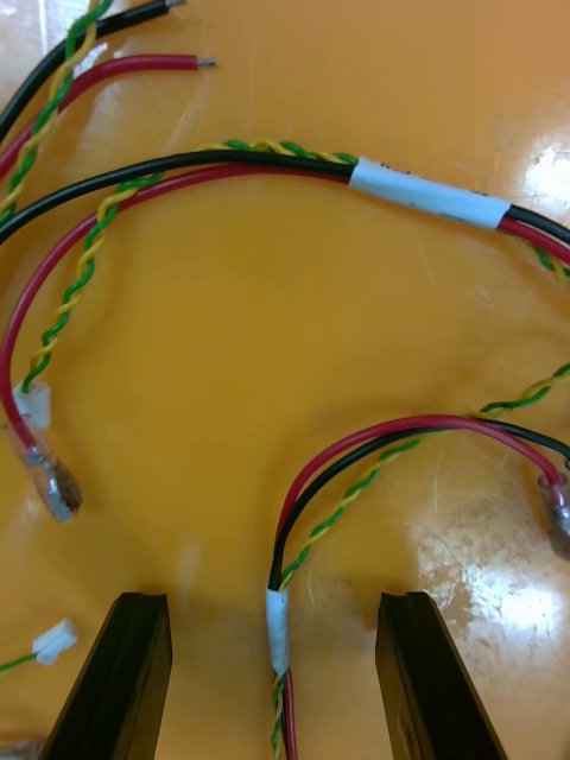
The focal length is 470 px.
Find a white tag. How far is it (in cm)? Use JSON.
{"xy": [371, 178], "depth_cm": 7.0}
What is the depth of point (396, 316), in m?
0.081
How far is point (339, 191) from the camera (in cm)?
7.4
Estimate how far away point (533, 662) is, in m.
0.109
